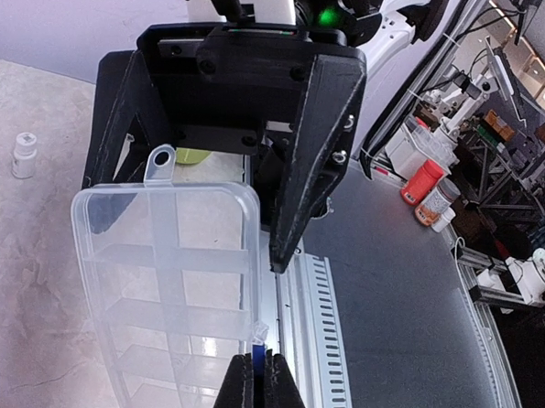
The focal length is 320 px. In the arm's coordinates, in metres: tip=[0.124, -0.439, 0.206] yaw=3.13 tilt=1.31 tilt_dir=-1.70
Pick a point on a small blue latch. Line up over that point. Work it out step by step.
Small blue latch: pixel (260, 359)
Where the gripper would land: below the image
Offset right in the image ~ -0.001 m
Offset up in the image ~ 0.001 m
Image right, in the arm's axes = (cos(yaw), sin(yaw)) = (cos(3.13), sin(3.13)) = (-1.000, 0.012)
Image up, in the arm's axes = (-sin(yaw), cos(yaw)) = (-0.012, -1.000)
Move = offset right * image right + offset up * image up = -0.001 * (-1.000, 0.012) + 0.001 * (-0.012, -1.000) = (0.001, -0.001) m
New position = tip + move = (0.124, -0.439) + (0.001, -0.001) = (0.125, -0.440) m
Length of the move = sqrt(0.001**2 + (-0.001)**2) = 0.001 m
Lined up before moving (within 0.02 m)? 0.001 < 0.02, so yes
